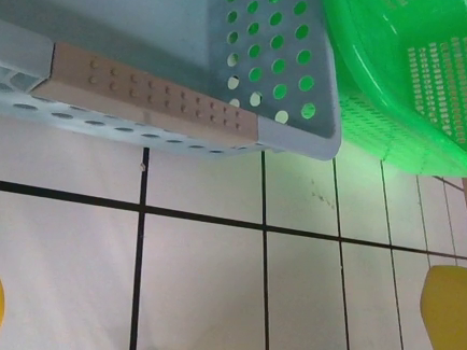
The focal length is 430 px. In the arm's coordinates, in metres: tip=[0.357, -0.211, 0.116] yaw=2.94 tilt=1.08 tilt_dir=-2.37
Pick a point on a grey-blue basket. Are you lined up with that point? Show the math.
Grey-blue basket: at (271, 31)
Spot straight below the gripper: (9, 285)
Error right in the image ≈ 0.101 m
Error up in the image ≈ 0.135 m
Image right, in the arm's axes = (cos(yaw), sin(yaw)) = (cos(2.94), sin(2.94)) = (-0.980, 0.200)
Image up, in the arm's axes = (-sin(yaw), cos(yaw)) = (-0.200, -0.980)
Move = error right × image right + error up × image up = 0.101 × (-0.980, 0.200) + 0.135 × (-0.200, -0.980) = (-0.126, -0.112) m
Target = tip + move = (0.357, -0.211) + (-0.126, -0.112) = (0.231, -0.323) m
Length of the move = √((-0.126)² + (-0.112)²) = 0.169 m
Lined up (within 0.02 m)? 0.169 ≥ 0.02, so no
